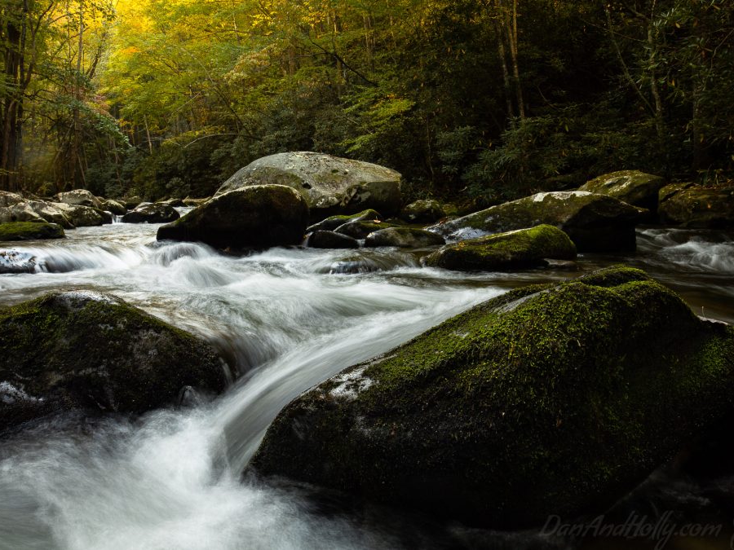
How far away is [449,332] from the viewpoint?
2.55 metres

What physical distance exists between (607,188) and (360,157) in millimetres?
8666

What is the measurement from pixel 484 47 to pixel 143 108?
2125 centimetres

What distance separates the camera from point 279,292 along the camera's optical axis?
19.6 feet

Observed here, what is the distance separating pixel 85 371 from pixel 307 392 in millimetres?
1694

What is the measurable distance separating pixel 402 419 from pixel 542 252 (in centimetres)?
560

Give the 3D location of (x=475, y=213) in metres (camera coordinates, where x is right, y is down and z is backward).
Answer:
(2.08, -1.17, -9.65)

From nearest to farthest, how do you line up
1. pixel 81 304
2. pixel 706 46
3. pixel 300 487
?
1. pixel 300 487
2. pixel 81 304
3. pixel 706 46

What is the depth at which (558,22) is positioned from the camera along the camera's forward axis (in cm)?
1337

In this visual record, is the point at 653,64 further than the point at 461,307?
Yes

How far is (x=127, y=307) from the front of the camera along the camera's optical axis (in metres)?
3.56

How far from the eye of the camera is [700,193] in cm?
992

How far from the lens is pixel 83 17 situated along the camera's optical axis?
23136 mm

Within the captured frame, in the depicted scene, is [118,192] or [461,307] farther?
[118,192]

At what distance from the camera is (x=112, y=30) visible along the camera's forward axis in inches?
1155

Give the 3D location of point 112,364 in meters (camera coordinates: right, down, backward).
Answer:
(-1.62, 0.57, -3.29)

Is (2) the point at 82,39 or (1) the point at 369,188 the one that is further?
(2) the point at 82,39

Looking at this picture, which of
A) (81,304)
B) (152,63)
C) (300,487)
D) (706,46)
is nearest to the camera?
(300,487)

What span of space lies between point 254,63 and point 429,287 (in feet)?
53.9

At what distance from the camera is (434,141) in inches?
591

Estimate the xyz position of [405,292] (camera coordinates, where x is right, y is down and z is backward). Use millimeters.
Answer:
(468, 205, -6073)

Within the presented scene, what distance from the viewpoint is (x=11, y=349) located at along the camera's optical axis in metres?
3.30

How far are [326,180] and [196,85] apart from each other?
14.4m
